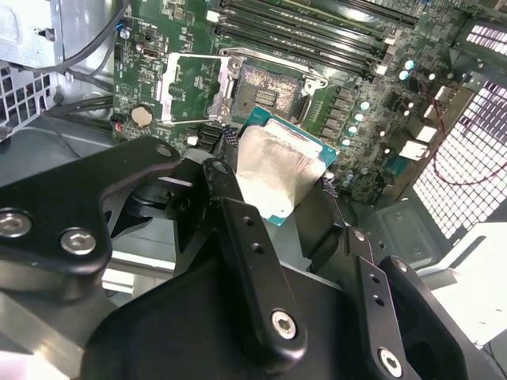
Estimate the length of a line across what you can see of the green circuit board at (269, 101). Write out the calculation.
Actual size ≈ 29.8 cm
Opposite edges: (114, 101), (423, 101)
Size in the image = 423 - 114 = 309 px
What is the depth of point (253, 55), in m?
0.277
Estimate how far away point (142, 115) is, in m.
0.310
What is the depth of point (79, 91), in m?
0.320
